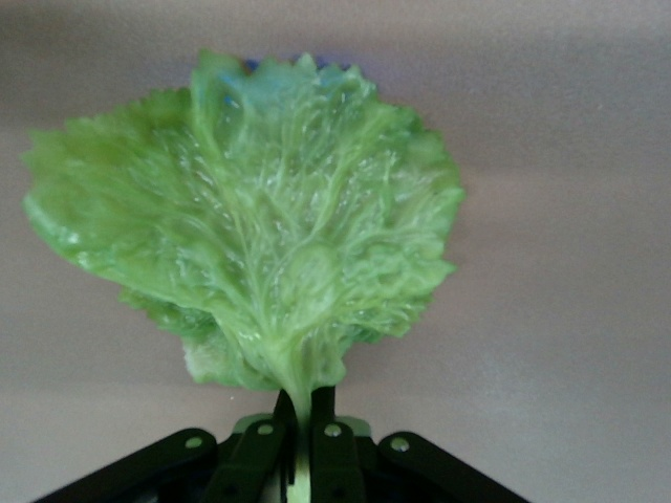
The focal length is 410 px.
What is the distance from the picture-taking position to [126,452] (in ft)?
0.64

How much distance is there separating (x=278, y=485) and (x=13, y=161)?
0.12 metres

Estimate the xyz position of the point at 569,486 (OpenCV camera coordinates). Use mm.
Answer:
(119, 120, 206)

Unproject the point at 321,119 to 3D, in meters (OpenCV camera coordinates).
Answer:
(-0.004, -0.032, 0.096)

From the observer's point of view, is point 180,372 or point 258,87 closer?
point 258,87

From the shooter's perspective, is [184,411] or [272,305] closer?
[272,305]

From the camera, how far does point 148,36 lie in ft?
0.33

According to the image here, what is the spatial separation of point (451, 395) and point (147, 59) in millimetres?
160

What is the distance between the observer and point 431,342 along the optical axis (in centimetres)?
15.3

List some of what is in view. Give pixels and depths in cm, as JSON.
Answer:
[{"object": "leaf", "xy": [261, 230], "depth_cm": 10.3}]

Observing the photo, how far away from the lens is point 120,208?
0.318 ft

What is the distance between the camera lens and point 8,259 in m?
0.14

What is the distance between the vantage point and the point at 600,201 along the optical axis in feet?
0.40

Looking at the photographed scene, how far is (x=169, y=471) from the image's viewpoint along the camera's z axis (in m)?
0.10

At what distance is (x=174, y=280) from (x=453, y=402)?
12.7 centimetres

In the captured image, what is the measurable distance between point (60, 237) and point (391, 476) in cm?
10.0

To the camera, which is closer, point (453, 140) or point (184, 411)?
point (453, 140)

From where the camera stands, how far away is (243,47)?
0.10 metres
